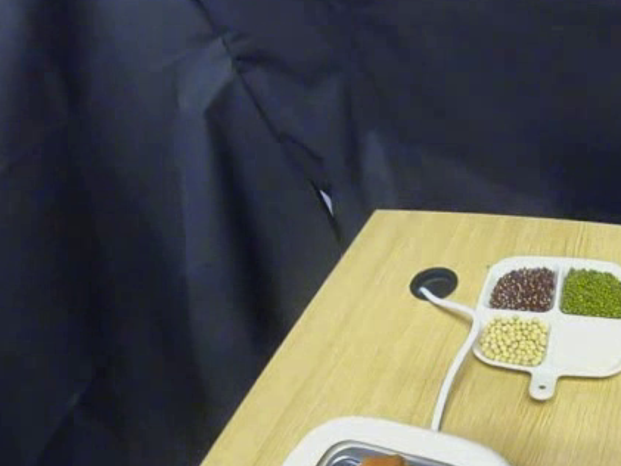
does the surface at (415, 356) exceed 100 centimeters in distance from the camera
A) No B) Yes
A) No
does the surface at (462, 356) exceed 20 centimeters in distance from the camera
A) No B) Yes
B) Yes
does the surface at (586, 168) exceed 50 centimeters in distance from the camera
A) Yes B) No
A) Yes
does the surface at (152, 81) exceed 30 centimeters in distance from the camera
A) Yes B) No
A) Yes
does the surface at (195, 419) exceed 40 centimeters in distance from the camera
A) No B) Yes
B) Yes
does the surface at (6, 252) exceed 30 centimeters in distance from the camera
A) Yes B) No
A) Yes
